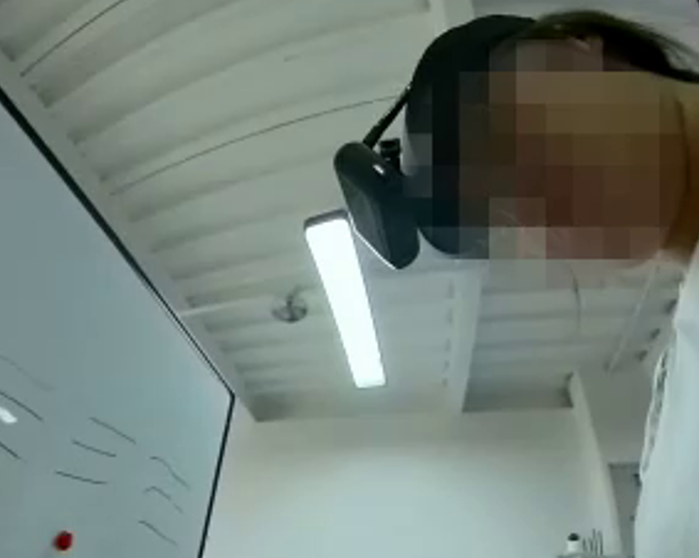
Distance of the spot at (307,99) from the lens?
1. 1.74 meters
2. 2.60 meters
1
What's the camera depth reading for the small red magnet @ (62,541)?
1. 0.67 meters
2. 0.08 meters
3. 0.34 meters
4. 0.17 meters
3
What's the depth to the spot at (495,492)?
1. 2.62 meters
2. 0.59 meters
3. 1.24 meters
1
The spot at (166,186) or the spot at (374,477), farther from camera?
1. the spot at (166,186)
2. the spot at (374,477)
2
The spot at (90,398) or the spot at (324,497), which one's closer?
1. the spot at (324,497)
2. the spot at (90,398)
2
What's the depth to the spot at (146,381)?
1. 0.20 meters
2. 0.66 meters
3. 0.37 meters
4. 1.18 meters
2
